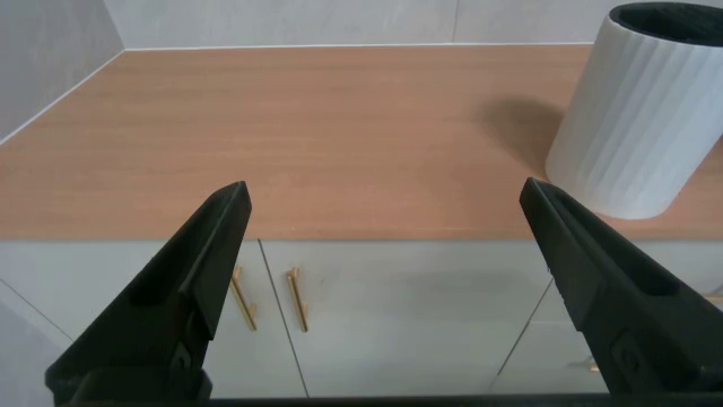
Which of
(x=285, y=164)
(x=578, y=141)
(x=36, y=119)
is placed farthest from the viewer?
(x=36, y=119)

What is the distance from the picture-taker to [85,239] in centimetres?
43.7

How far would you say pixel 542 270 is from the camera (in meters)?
0.508

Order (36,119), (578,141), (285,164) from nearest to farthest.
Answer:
(578,141) → (285,164) → (36,119)

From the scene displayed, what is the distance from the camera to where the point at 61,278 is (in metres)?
0.516

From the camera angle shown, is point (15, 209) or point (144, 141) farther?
point (144, 141)

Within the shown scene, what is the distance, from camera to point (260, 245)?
460mm

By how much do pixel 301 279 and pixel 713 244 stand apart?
21.78 inches

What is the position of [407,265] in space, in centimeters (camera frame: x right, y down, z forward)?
(6.1, 7.6, 49.2)

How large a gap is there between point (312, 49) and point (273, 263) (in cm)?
59.6

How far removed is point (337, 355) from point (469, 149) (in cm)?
46.6

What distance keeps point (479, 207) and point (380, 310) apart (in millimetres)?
238

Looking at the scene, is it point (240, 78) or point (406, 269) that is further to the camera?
point (240, 78)

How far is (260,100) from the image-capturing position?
680 millimetres

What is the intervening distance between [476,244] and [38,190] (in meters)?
0.590

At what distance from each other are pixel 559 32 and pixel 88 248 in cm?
102.8

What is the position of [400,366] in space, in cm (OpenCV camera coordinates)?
(8.2, 33.3, 77.1)

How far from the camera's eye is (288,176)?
507mm

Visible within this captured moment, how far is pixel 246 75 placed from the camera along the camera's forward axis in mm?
765

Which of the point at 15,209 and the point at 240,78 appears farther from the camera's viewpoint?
the point at 240,78

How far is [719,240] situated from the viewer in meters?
0.469

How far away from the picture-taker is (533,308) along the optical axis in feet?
1.925

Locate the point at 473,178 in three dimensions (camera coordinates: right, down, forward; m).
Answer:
(0.153, -0.041, 0.502)
